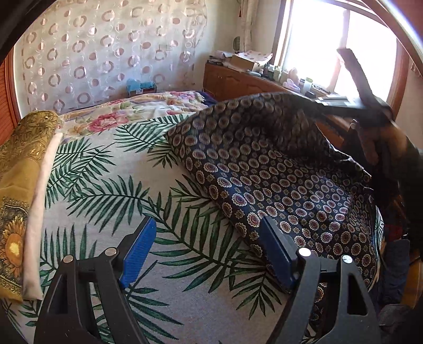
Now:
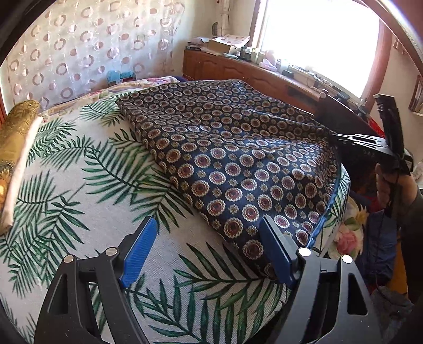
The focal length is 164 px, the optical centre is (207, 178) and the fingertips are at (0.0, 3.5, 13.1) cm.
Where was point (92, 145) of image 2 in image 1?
[147, 197]
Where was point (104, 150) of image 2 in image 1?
[171, 209]
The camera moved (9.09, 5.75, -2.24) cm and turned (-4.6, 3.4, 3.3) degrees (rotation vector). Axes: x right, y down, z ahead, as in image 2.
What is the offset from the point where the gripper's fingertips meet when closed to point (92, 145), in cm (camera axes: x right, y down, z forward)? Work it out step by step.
Match in image 1: (147, 197)
Lens distortion: too large to triangulate
Depth by eye ≈ 18.8 cm
Right of the camera ≈ -16.5 cm
Down from the camera ≈ -4.7 cm
Offset = (right, down, depth) − fingertips = (-16.5, -4.7, 18.8) − (0.0, 3.5, 13.1) = (-16.5, -8.2, 5.7) cm
Would closing now pinch that exact spot? no
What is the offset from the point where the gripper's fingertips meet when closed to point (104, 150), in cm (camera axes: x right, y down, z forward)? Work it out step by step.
Match in image 1: (171, 209)
Lens distortion: too large to triangulate
Depth by eye ≈ 18.4 cm
Right of the camera ≈ -13.6 cm
Down from the camera ≈ -3.7 cm
Offset = (right, down, depth) − fingertips = (-13.6, -3.7, 18.4) − (0.0, 3.5, 13.1) = (-13.6, -7.2, 5.3) cm
Would closing now pinch that exact spot? no
